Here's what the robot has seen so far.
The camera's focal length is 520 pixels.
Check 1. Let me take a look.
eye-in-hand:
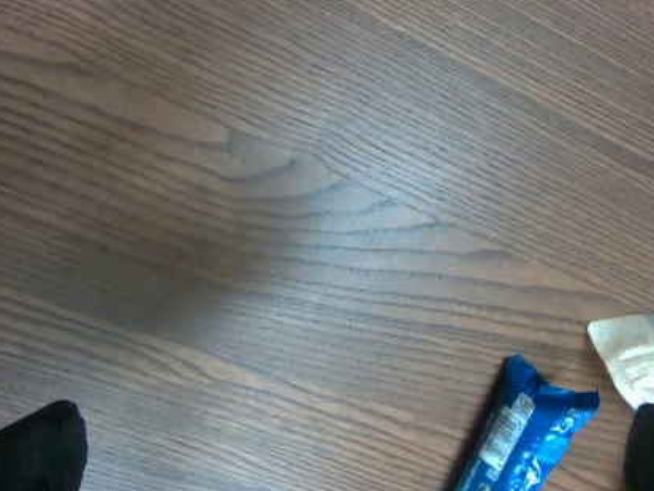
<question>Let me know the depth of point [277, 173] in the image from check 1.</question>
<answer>0.292 m.</answer>
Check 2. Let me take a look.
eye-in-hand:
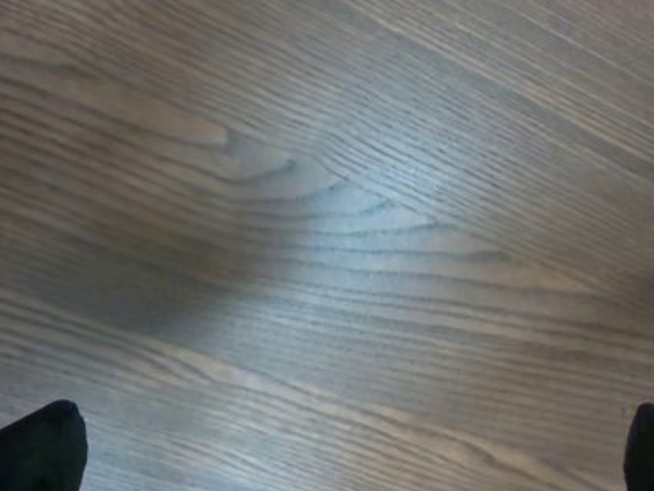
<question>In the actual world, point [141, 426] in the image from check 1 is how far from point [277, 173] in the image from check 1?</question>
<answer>0.165 m.</answer>
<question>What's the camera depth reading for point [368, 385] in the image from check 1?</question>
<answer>0.318 m.</answer>
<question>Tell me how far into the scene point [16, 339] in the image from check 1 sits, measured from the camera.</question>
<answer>0.281 m.</answer>
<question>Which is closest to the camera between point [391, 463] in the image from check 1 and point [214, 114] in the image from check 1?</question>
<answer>Point [214, 114] in the image from check 1.</answer>
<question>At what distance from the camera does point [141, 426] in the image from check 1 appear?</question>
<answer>0.299 m.</answer>
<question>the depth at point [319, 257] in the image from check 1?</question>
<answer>0.302 m.</answer>
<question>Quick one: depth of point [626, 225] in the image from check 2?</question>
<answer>0.335 m.</answer>
